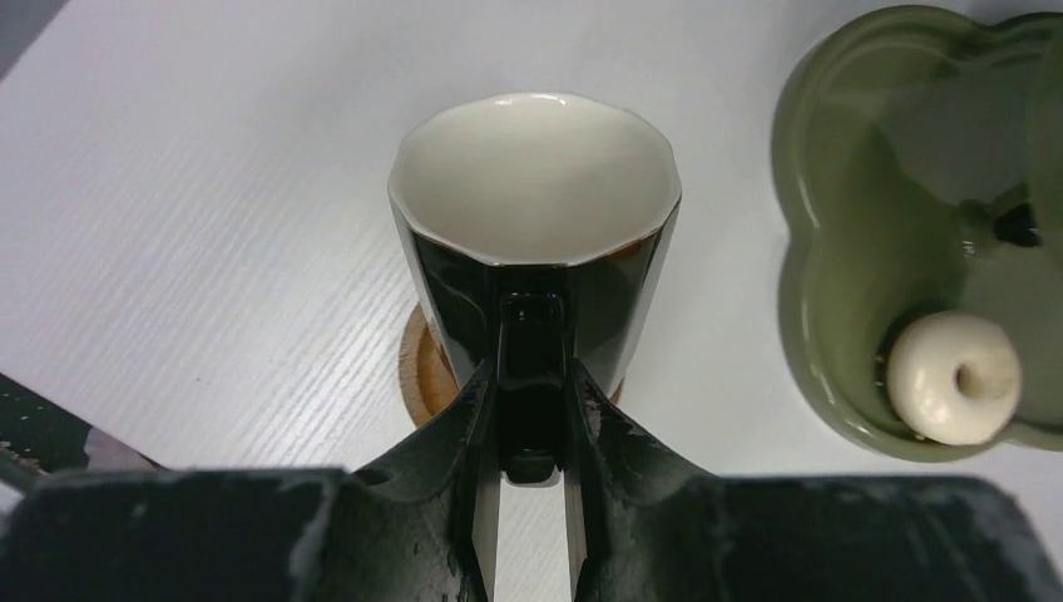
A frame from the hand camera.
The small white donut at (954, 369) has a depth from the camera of 11 in.
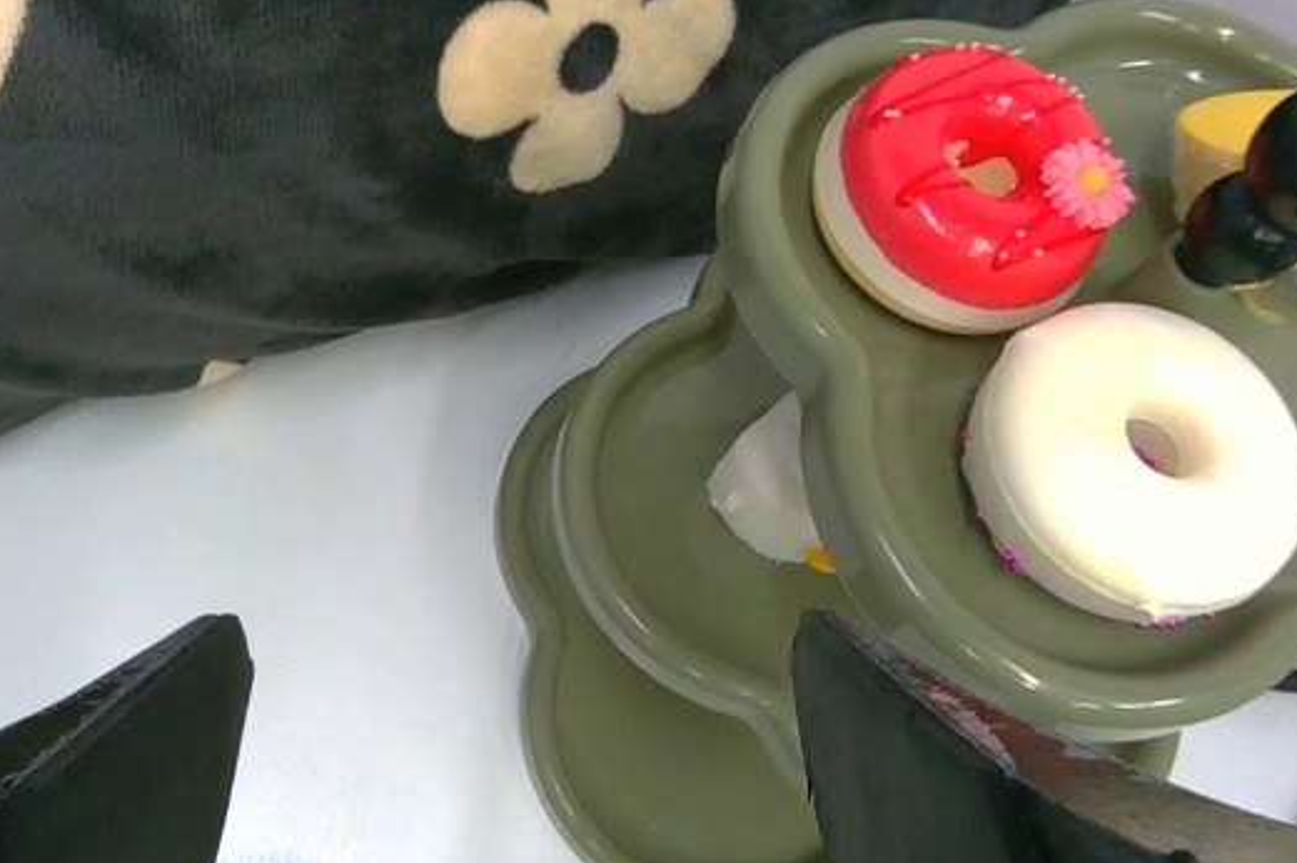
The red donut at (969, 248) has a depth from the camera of 9 in.
